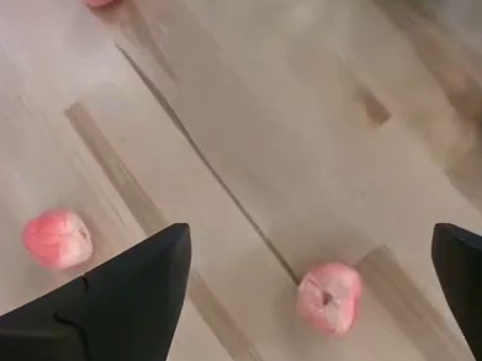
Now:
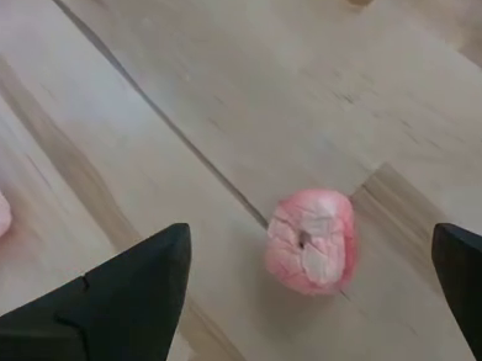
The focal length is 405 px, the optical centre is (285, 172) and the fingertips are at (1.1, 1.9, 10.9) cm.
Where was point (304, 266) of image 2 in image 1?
[326, 317]
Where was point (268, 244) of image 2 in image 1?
[299, 297]
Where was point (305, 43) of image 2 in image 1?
[334, 143]
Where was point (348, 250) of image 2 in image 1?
[355, 310]
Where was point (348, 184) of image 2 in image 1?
[356, 255]
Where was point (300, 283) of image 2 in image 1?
[321, 328]
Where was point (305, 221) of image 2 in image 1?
[329, 286]
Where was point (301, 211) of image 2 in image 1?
[327, 279]
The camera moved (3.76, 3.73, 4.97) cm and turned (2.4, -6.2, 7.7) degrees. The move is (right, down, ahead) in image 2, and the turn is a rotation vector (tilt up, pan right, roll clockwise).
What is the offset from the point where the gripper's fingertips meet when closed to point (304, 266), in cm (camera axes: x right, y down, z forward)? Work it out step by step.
Same point in image 1: (326, 317)
Lens distortion: small
With the camera's turn undone = (326, 317) rotated by (-2.4, 6.2, -7.7) degrees = (393, 329)
Shift in x = 393 − 304 = 89 px
Pixels from centre = 393 − 285 = 108 px
Depth = (focal length × move right − pixels from centre × move ahead) ÷ shift = (405 × 3.76 − 108 × 4.97) ÷ 89 = (1522.8 − 536.76) ÷ 89 = 986.04 ÷ 89 = 11.1 cm
Right of the camera = (x − centre x) × depth ÷ focal length = (304 − 285) × 11.1 ÷ 405 = 0.5 cm
Down from the camera = (y − centre y) × depth ÷ focal length = (266 − 172) × 11.1 ÷ 405 = 2.6 cm
From the fingertips = (right, down, depth) − fingertips = (0.5, 2.6, 11.1) − (1.1, 1.9, 10.9) = (-0.6, 0.7, 0.2) cm
Between the fingers? yes
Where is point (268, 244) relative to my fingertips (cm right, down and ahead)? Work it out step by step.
Same point in image 1: (299, 297)
Lens distortion: small
With the camera's turn undone = (299, 297) rotated by (-2.4, 6.2, -7.7) degrees = (362, 311)
Shift in x = 362 − 268 = 94 px
Pixels from centre = 362 − 285 = 77 px
Depth = (focal length × move right − pixels from centre × move ahead) ÷ shift = (405 × 3.76 − 77 × 4.97) ÷ 94 = (1522.8 − 382.69) ÷ 94 = 1140.11 ÷ 94 = 12.1 cm
Right of the camera = (x − centre x) × depth ÷ focal length = (268 − 285) × 12.1 ÷ 405 = -0.5 cm
Down from the camera = (y − centre y) × depth ÷ focal length = (244 − 172) × 12.1 ÷ 405 = 2.2 cm
From the fingertips = (right, down, depth) − fingertips = (-0.5, 2.2, 12.1) − (1.1, 1.9, 10.9) = (-1.6, 0.3, 1.2) cm
Between the fingers? maybe
